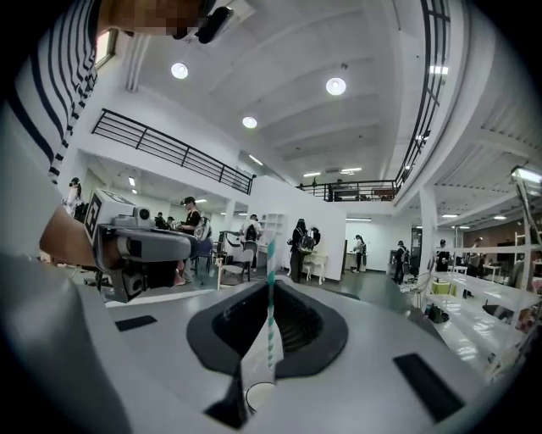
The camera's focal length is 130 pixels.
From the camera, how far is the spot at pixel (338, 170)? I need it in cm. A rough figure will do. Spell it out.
seven hundred twenty-two centimetres
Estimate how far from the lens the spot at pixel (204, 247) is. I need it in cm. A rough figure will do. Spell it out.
two hundred ninety centimetres
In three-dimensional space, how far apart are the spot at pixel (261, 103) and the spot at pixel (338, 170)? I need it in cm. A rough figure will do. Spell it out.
five hundred seventy-eight centimetres
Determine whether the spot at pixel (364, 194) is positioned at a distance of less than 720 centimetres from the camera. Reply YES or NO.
YES
